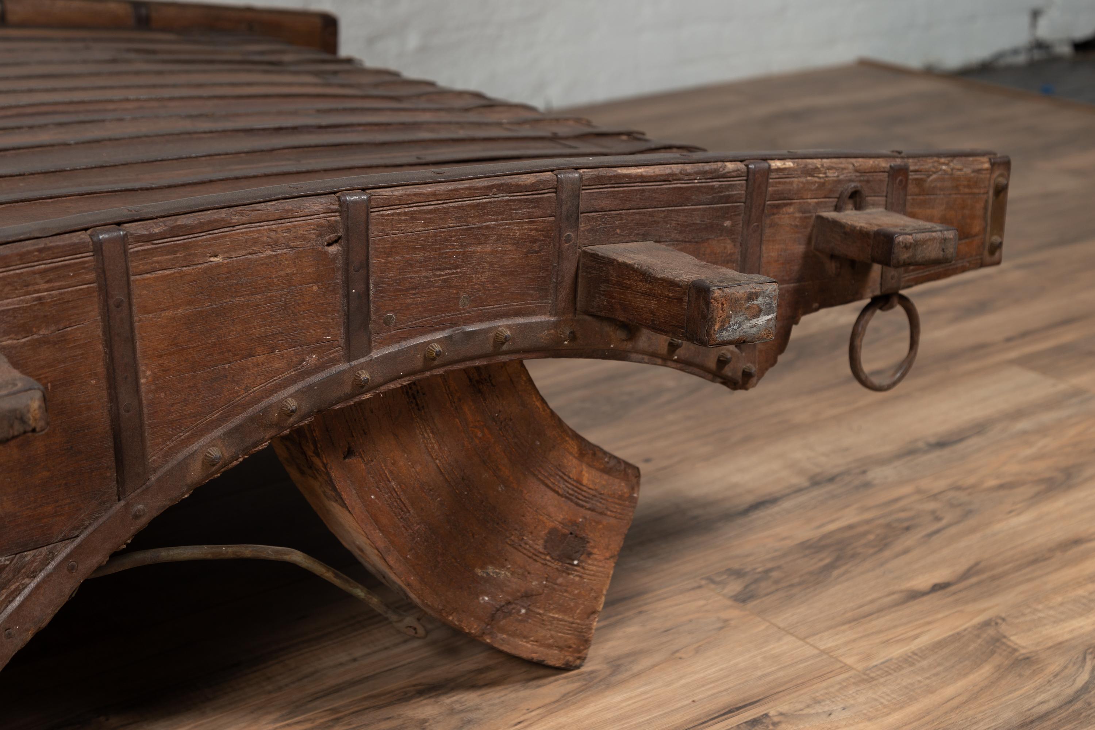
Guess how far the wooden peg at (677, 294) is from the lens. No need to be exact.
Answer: 113 centimetres
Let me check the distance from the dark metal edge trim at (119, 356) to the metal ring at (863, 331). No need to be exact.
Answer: 51 centimetres
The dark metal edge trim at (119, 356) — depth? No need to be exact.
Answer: 104 centimetres
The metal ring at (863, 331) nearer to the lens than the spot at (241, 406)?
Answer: Nope
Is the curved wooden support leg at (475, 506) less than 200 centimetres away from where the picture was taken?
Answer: Yep
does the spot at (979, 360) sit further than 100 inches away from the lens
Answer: Nope
